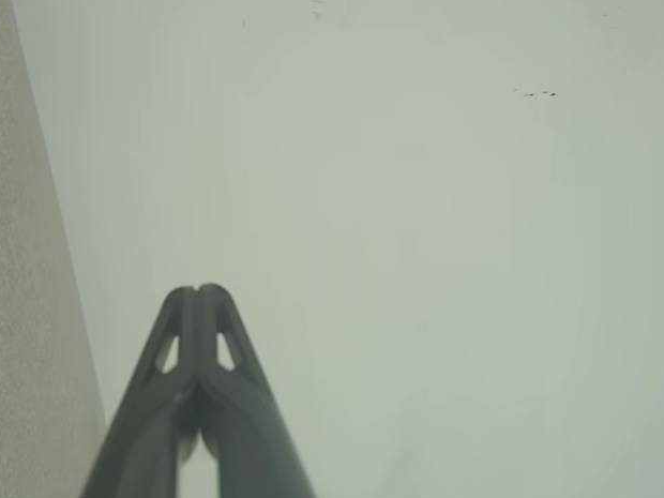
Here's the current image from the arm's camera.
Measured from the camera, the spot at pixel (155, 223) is 67.2 cm away.
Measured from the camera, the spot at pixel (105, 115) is 58.8 cm away.
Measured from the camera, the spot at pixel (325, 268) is 76.4 cm away.
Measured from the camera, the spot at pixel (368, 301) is 80.9 cm away.
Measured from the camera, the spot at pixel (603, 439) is 99.0 cm away.
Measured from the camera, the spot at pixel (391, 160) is 69.8 cm away.
